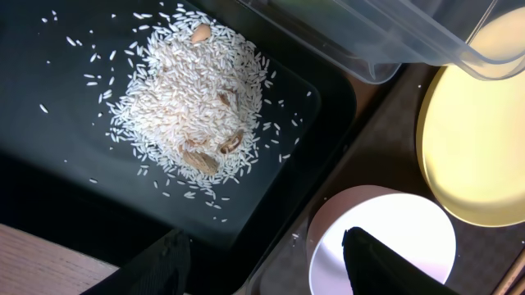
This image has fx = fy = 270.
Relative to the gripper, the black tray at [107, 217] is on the left.
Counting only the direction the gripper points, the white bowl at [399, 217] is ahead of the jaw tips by 10.8 cm.
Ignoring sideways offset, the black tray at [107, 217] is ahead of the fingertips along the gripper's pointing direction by 8.9 cm.
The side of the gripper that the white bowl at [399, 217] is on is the right.
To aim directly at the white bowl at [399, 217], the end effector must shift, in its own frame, down.
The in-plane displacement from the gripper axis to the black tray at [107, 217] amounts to 12.2 cm to the left and 6.7 cm down.
